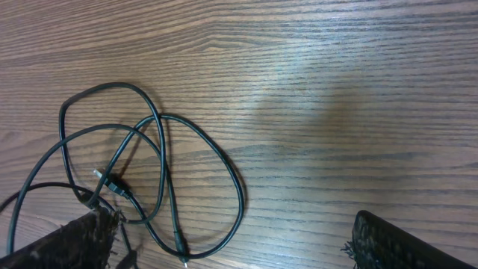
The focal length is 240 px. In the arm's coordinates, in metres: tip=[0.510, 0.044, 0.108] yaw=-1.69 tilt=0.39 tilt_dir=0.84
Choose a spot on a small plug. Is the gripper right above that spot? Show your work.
Small plug: at (115, 184)
Going straight down, the gripper lands at: (281, 149)
Offset right in the picture ≈ -0.175 m
Offset up in the picture ≈ -0.055 m
Picture right, in the arm's axes = (cos(yaw), sin(yaw)) = (cos(-1.69), sin(-1.69)) = (-0.119, -0.993)
Picture up, in the arm's axes = (-sin(yaw), cos(yaw)) = (0.993, -0.119)
Move = offset right · picture right + offset up · picture up = -0.175 · (-0.119, -0.993) + (-0.055) · (0.993, -0.119) = (-0.034, 0.180) m
Target = tip + move = (0.510, 0.044) + (-0.034, 0.180) = (0.476, 0.224) m
Distance to move = √((-0.034)² + 0.180²) = 0.183 m
Lined up (within 0.02 m)? 0.183 ≥ 0.02, so no
